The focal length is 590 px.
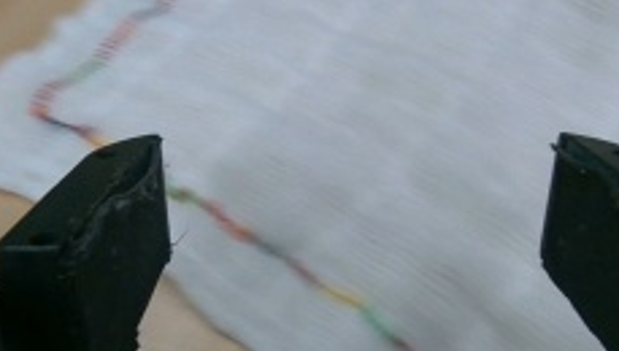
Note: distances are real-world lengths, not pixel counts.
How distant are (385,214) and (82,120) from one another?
0.115 meters

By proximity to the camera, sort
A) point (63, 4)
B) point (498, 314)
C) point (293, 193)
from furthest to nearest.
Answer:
point (63, 4) → point (293, 193) → point (498, 314)

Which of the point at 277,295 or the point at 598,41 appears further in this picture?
the point at 598,41

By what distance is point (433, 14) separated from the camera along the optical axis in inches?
8.67

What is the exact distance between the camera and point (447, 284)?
0.167 metres

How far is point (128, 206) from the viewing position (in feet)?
0.288

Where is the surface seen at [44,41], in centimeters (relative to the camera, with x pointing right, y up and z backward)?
(-10.6, 5.4, -23.8)

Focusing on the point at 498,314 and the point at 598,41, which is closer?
the point at 498,314

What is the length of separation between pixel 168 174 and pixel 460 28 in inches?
4.61

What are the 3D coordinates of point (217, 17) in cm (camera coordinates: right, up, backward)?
(-3.6, 6.2, -23.3)

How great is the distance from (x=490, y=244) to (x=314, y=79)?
85 millimetres

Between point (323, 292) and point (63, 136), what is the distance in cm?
11.2

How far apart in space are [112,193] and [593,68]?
0.174m

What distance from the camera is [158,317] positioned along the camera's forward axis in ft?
0.567

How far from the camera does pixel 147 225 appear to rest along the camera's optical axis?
95mm

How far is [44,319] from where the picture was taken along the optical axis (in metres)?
0.071

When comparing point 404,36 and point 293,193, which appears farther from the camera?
point 404,36

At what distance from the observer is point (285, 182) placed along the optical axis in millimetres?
191

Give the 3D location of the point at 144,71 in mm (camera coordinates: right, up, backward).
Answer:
(-62, 39, -223)

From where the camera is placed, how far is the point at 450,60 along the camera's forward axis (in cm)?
20.8

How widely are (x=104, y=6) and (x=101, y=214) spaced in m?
0.190

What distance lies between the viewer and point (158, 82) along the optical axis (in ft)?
0.720

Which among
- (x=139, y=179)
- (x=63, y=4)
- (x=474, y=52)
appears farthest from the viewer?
(x=63, y=4)
